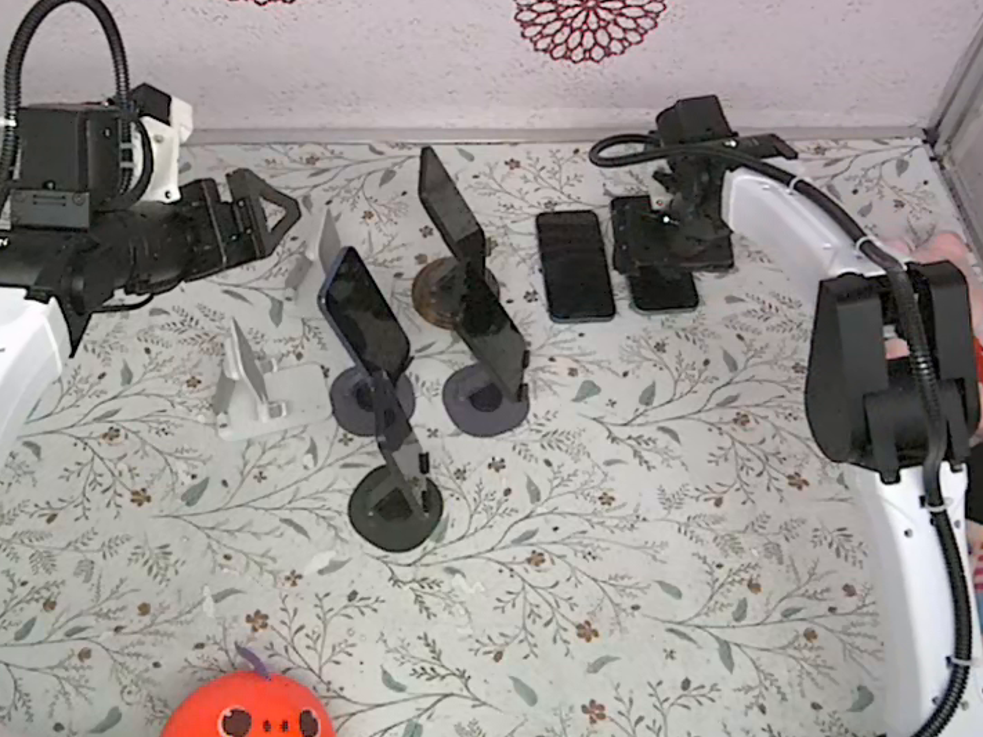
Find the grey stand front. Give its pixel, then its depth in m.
(391, 509), 0.914 m
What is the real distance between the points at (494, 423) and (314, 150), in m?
0.418
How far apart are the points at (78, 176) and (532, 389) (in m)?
0.535
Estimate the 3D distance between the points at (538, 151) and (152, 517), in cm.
60.5
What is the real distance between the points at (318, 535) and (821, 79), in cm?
79.9
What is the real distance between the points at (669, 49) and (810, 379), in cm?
59.0
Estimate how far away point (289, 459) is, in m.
0.973
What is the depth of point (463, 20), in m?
1.169
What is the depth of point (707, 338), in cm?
106.4
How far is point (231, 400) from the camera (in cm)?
98.7
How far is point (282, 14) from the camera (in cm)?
115.7
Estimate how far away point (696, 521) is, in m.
0.931
